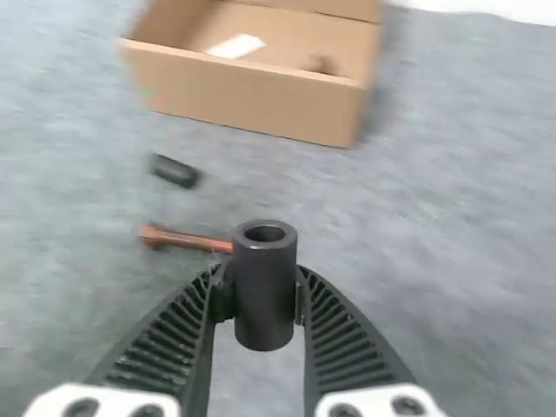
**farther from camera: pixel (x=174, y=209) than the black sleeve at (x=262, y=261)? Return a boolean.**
true

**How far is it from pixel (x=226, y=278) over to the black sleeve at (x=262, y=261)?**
approx. 19 millimetres

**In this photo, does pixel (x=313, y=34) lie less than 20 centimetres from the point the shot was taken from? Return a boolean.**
false

